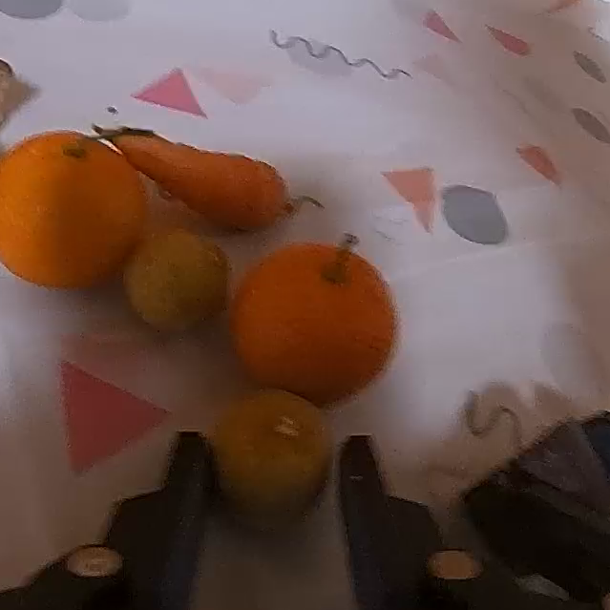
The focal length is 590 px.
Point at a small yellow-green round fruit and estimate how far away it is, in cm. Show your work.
Location: (272, 453)
Opposite edges: (257, 391), (290, 518)
Apparent size = √((290 - 257)² + (518 - 391)²) = 131 px
Actual size ≈ 2.7 cm
Distance = focal length × actual size / apparent size = 590 × 2.7 / 131 = 12.2 cm
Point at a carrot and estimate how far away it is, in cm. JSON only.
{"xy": [207, 177], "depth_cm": 15.3}
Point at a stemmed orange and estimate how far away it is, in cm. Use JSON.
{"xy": [310, 319], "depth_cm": 12.5}
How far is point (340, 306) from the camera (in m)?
0.127
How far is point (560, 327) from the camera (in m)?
0.190
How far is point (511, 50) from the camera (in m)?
0.325
